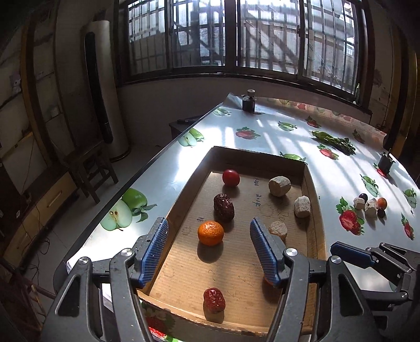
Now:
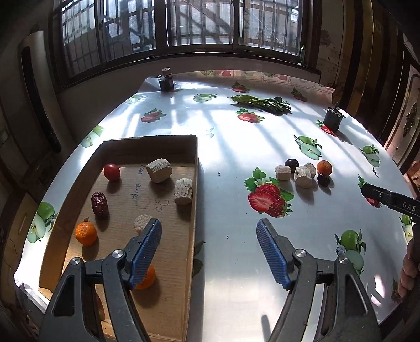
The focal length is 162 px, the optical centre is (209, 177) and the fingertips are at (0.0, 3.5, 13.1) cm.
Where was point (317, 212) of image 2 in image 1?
[377, 236]
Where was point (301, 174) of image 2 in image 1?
[371, 205]
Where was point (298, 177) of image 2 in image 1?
[369, 207]
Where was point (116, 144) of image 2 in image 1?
[232, 152]
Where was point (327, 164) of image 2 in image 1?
[384, 200]
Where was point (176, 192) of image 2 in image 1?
[301, 206]
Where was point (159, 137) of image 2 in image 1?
[275, 157]
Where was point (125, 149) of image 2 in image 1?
[238, 159]
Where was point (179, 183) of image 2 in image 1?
[302, 200]
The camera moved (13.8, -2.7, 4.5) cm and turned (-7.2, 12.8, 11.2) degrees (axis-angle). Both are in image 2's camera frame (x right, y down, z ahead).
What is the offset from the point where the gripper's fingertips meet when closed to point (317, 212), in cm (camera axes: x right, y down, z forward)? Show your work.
In image 1: (377, 236)
Lens distortion: too large to triangulate
Estimated depth ≈ 20.6 cm
Right of the camera ≈ 16.8 cm
Down from the camera ≈ 5.5 cm
Offset = (right, down, depth) - fingertips = (16.8, 5.5, 20.6) - (0.0, 3.5, 13.1) = (16.8, 2.0, 7.5) cm
Is that point where the fingertips would close? no
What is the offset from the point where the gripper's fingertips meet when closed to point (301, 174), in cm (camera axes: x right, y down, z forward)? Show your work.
In image 1: (371, 205)
Lens distortion: large, but it has little effect on this depth
Without the rotation = (371, 205) rotated by (7.2, -12.8, -11.2) degrees = (311, 158)
Parallax in y = 158 - 174 = -16 px
Pixels from centre = 158 - 177 = -19 px
Depth = (focal length × move down - pixels from centre × move ahead) / parallax = (162 × (-2.7) - (-19) × 4.5) / (-16) = (-437.4 - (-85.5)) / (-16) = -351.9 / (-16) = 22.0 cm
Right of the camera ≈ 14.1 cm
Down from the camera ≈ -0.5 cm
Offset = (right, down, depth) - fingertips = (14.1, -0.5, 22.0) - (0.0, 3.5, 13.1) = (14.1, -4.0, 8.9) cm
Is that point where the fingertips would close? no
